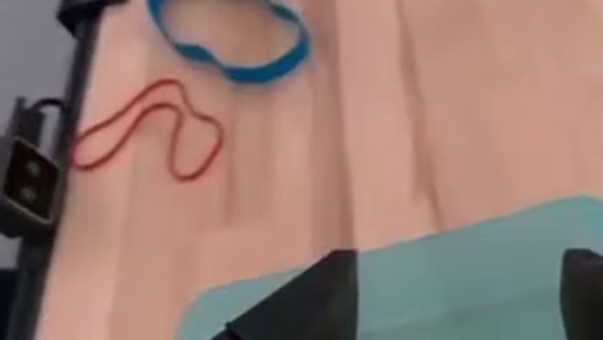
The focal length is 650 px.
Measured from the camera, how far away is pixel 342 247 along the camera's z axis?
1.124 ft

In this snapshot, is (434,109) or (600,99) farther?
(434,109)

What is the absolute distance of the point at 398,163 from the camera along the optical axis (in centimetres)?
35.9

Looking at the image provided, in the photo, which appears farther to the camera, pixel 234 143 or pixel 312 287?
pixel 234 143

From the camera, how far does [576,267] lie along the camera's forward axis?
0.095 m

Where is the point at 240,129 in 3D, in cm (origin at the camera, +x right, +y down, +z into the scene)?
(-3.6, -2.6, 41.1)

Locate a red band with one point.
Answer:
(162,105)

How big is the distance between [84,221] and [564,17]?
0.316 metres

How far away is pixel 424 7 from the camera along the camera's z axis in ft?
1.363

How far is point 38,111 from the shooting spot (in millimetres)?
445

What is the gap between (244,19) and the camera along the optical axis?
18.33 inches

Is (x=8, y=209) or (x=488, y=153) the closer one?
(x=488, y=153)

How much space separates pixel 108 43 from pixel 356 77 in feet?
0.662

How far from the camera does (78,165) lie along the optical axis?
43.8 centimetres

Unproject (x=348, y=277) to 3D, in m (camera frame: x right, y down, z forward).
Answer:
(0.007, 0.016, 0.095)

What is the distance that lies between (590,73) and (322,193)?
166mm

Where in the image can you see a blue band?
(228, 23)

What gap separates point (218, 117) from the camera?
422mm

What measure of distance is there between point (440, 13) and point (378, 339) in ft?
0.703
